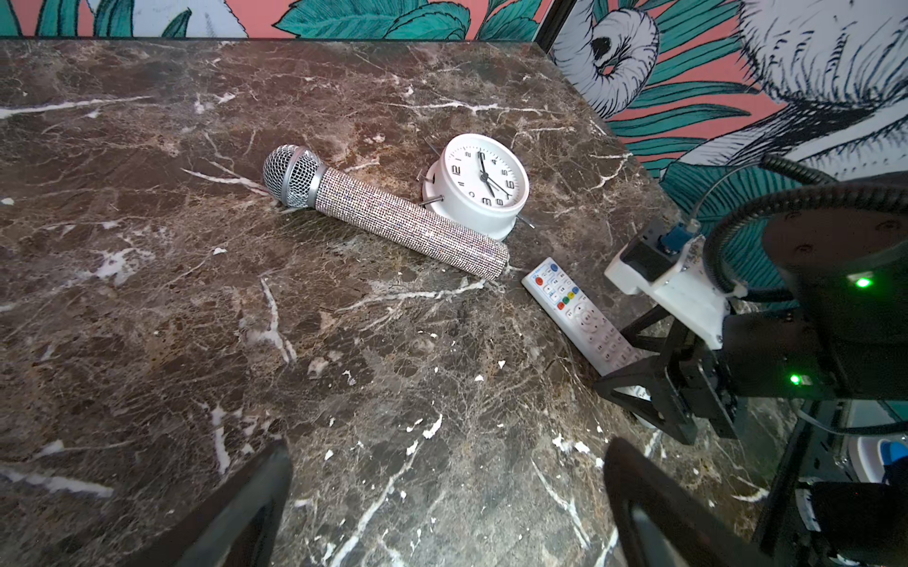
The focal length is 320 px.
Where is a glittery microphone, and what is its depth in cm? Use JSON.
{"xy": [301, 182], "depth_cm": 27.0}
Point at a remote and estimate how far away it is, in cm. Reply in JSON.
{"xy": [591, 331], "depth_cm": 33.1}
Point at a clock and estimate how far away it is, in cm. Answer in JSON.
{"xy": [477, 182], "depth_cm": 34.3}
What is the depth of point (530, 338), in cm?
32.8
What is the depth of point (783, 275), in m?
0.172
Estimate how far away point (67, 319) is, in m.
0.210
